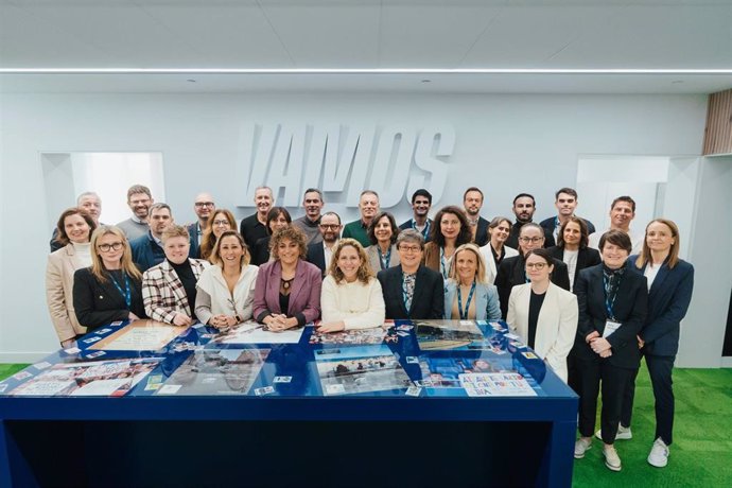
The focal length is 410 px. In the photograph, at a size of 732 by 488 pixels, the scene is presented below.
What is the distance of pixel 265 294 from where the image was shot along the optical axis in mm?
2748

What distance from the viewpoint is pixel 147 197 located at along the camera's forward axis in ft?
13.4

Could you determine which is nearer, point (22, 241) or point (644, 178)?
point (22, 241)

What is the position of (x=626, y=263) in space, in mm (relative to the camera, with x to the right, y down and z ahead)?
(1769, 133, 2791)

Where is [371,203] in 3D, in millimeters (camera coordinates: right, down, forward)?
(55, -383, 3855)

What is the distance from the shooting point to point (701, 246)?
4.67m

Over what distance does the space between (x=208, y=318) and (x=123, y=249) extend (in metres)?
0.76

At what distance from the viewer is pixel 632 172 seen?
687 cm

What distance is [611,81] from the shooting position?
390 cm

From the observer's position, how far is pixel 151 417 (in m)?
1.71

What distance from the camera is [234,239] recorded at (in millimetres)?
2777

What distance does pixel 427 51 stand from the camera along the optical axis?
3002mm

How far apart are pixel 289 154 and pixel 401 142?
4.19 ft

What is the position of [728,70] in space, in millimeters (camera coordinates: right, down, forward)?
(3090, -1480, 3506)

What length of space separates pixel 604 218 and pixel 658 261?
4.39 meters

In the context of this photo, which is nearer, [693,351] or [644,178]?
[693,351]

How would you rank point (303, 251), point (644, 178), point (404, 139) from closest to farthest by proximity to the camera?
point (303, 251) < point (404, 139) < point (644, 178)

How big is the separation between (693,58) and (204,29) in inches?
141

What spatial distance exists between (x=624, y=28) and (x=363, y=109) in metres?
2.66

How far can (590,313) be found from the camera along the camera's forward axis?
2.87 m

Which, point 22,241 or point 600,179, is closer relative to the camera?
point 22,241

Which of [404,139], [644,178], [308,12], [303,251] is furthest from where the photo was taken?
[644,178]

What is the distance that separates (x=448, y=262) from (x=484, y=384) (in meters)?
1.52
